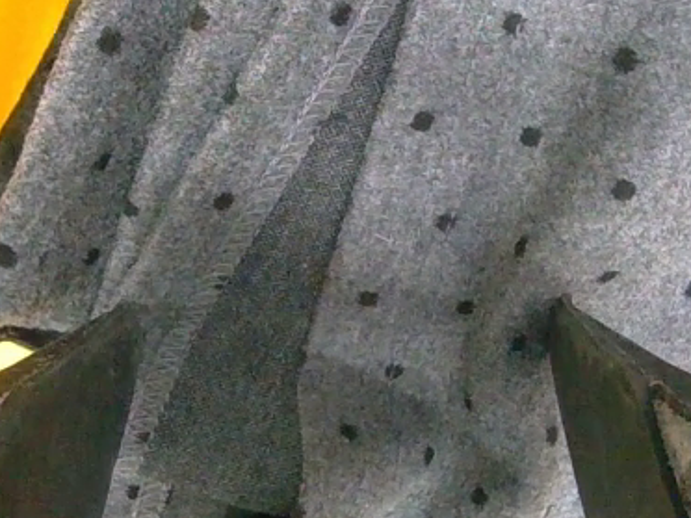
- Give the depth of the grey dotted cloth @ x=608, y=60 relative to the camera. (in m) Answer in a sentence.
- It's about 0.122 meters away.
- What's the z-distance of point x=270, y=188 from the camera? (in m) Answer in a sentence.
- Its depth is about 0.134 meters.
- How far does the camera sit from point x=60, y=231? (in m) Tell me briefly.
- Close to 0.139 meters.
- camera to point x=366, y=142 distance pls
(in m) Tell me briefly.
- 0.132 meters from the camera.
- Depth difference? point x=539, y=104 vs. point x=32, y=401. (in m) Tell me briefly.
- 0.022 meters more distance.
